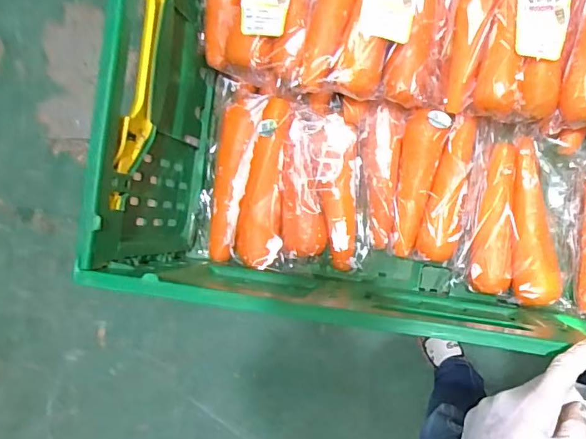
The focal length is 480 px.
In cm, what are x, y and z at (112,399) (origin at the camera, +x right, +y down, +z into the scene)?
(-44.4, 45.6, 128.2)

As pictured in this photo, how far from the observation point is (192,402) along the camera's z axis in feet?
4.14

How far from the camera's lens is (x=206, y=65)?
56.4 centimetres

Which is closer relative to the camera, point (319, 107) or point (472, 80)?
point (472, 80)

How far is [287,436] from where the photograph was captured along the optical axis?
47.89 inches

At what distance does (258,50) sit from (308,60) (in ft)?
0.19

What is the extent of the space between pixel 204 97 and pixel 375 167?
0.21 meters

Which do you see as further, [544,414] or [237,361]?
[237,361]

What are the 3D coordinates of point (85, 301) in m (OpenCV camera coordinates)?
(-0.481, 0.197, 1.227)

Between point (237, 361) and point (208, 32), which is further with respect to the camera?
point (237, 361)

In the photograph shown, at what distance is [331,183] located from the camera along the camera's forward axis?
52.7cm

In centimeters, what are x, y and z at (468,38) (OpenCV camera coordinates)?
(17.2, -17.7, 45.8)

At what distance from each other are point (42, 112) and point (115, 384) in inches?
27.23

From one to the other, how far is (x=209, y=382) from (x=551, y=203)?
0.99m

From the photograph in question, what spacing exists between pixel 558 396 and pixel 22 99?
1.38 meters

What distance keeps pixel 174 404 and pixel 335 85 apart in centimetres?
106.0

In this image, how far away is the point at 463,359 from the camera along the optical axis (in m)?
1.01

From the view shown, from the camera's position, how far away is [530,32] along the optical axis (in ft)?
1.47

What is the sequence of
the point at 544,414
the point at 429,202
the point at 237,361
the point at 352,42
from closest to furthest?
the point at 544,414
the point at 352,42
the point at 429,202
the point at 237,361

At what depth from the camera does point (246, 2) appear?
0.50 m

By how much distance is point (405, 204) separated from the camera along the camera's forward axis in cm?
52.6

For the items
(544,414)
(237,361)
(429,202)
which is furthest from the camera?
(237,361)

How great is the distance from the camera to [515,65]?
44.9 centimetres
